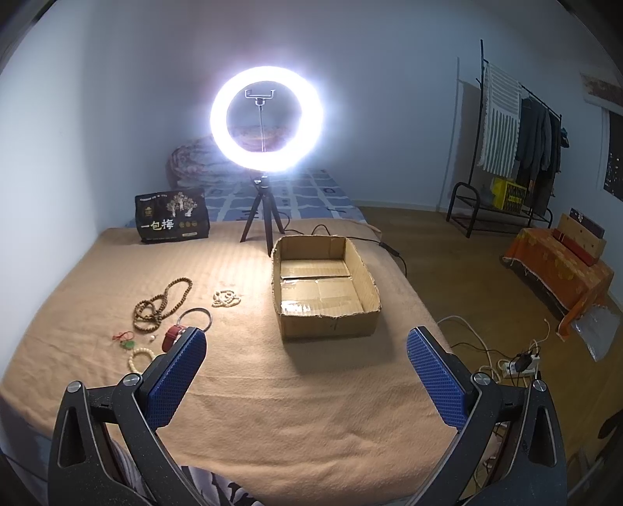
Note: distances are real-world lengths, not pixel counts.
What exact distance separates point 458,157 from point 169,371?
242.3 cm

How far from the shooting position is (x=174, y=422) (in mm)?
231

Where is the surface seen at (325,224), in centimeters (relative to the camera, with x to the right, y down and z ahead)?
(6.2, -11.5, 78.7)

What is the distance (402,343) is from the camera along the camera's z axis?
37.5cm

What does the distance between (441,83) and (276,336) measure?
2.228 meters

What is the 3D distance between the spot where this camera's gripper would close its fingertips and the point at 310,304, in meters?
0.320

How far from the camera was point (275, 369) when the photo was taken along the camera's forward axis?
1.082 ft

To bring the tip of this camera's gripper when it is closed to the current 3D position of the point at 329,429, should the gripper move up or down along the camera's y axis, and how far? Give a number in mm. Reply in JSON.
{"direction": "down", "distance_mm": 182}

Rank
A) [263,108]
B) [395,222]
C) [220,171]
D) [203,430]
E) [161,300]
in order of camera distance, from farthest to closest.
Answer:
1. [395,222]
2. [220,171]
3. [263,108]
4. [161,300]
5. [203,430]

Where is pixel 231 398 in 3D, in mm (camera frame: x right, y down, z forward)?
(-103, 193, 280)

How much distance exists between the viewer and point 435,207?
2.010 m

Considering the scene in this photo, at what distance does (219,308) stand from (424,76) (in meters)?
2.144

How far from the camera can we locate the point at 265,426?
250 mm

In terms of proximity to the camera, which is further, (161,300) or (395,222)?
(395,222)

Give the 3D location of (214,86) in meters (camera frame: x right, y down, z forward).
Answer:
(-0.650, -1.210, 1.275)

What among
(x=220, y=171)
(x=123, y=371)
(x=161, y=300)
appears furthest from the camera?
(x=220, y=171)

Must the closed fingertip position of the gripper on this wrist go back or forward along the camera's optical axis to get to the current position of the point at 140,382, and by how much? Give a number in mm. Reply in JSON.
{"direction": "back", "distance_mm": 69}

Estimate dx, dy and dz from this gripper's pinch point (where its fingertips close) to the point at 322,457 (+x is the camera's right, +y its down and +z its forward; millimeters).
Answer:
(18, 204, 87)

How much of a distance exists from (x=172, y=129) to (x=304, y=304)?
1.377m

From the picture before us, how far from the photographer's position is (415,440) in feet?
0.742

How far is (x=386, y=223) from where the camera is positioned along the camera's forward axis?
1691 millimetres

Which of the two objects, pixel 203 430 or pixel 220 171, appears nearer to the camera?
pixel 203 430

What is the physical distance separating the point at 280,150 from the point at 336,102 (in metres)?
1.337

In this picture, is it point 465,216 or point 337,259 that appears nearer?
point 337,259

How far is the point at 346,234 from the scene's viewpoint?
2.395ft

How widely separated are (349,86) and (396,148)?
2.060 feet

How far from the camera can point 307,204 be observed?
993mm
